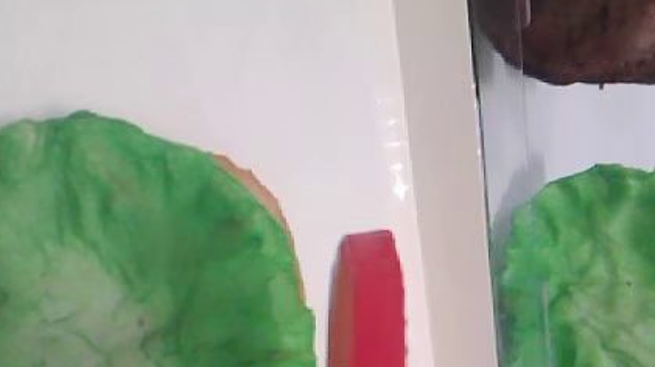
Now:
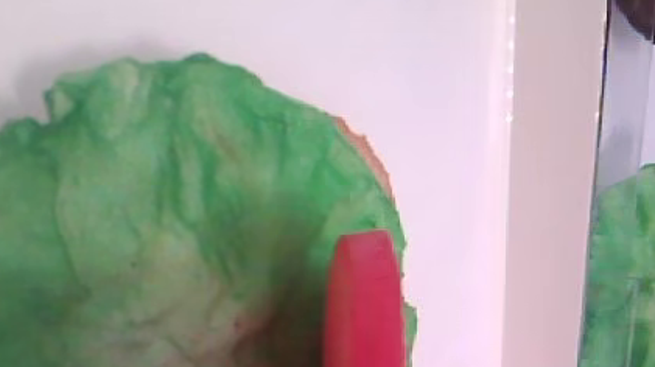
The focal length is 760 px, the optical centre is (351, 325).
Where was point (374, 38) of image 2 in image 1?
[264, 92]
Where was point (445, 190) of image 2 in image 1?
[353, 215]
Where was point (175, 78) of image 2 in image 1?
[62, 131]
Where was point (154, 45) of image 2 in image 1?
[65, 111]
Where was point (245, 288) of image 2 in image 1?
[146, 294]
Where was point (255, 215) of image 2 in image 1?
[149, 234]
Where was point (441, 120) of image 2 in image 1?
[339, 156]
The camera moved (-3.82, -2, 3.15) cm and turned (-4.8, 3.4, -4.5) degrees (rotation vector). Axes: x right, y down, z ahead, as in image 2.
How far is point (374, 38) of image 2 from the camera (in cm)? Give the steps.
In image 1: (264, 92)
Lens distortion: small
With the camera's turn undone = (264, 92) rotated by (4.8, -3.4, 4.5) degrees = (236, 10)
Shift in x = 236 - 374 = -138 px
Pixels from centre = 236 - 351 = -115 px
Depth = (focal length · move right - pixels from centre · move ahead) / shift = (760 · (-3.82) - (-115) · 3.15) / (-138) = (-2903.2 - (-362.25)) / (-138) = -2540.95 / (-138) = 18.4 cm
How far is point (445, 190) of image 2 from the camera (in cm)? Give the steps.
In image 1: (353, 215)
Lens distortion: small
With the camera's turn undone = (353, 215) rotated by (4.8, -3.4, 4.5) degrees = (319, 148)
Shift in x = 319 - 445 = -126 px
Pixels from centre = 319 - 351 = -32 px
Depth = (focal length · move right - pixels from centre · move ahead) / shift = (760 · (-3.82) - (-32) · 3.15) / (-126) = (-2903.2 - (-100.8)) / (-126) = -2802.4 / (-126) = 22.2 cm
